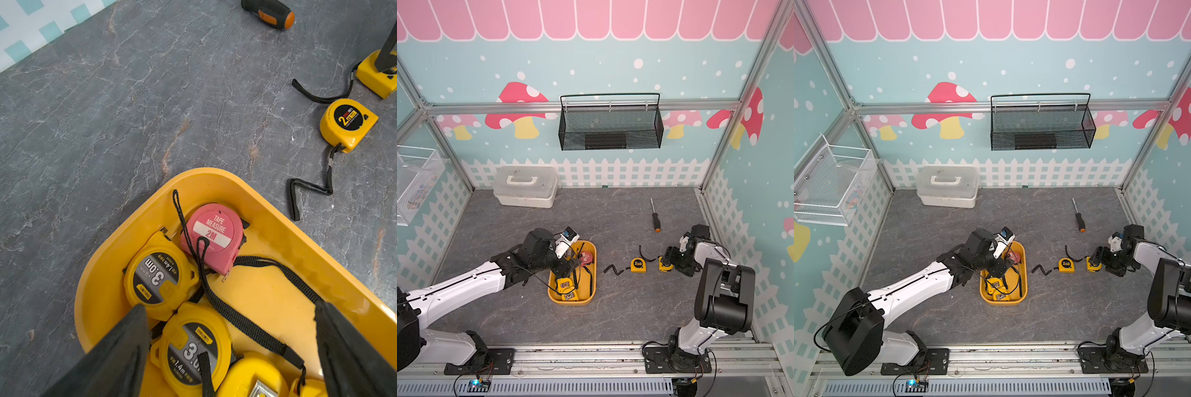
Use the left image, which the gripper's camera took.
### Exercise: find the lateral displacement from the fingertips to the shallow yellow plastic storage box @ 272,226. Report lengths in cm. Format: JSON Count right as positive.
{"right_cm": 3.9}

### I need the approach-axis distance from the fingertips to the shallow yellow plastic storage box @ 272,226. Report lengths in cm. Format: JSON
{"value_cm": 10.1}

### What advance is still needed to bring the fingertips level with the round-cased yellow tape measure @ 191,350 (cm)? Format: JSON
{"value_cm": 4.1}

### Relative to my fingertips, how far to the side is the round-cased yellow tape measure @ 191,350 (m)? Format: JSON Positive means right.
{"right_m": -0.029}

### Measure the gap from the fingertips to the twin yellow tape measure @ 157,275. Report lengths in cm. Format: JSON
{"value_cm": 12.0}

